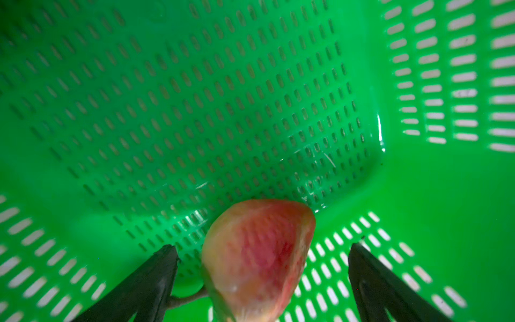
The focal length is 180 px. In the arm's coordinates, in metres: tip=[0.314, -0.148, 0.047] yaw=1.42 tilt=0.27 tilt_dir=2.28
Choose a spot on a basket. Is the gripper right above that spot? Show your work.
Basket: at (174, 110)
Going straight down, the gripper lands at: (254, 240)
Error right in the image ≈ -0.043 m
Error up in the image ≈ 0.069 m
Image right, in the arm's axes = (cos(yaw), sin(yaw)) = (cos(1.42), sin(1.42)) = (0.150, 0.989)
Image up, in the arm's axes = (-sin(yaw), cos(yaw)) = (-0.989, 0.150)
Move = error right * image right + error up * image up = -0.043 * (0.150, 0.989) + 0.069 * (-0.989, 0.150) = (-0.075, -0.032) m
Goal = tip + move = (0.314, -0.148) + (-0.075, -0.032) = (0.239, -0.180) m
Distance to move = sqrt((-0.075)^2 + (-0.032)^2) = 0.082 m
Lined up (within 0.02 m)? 0.082 >= 0.02, so no
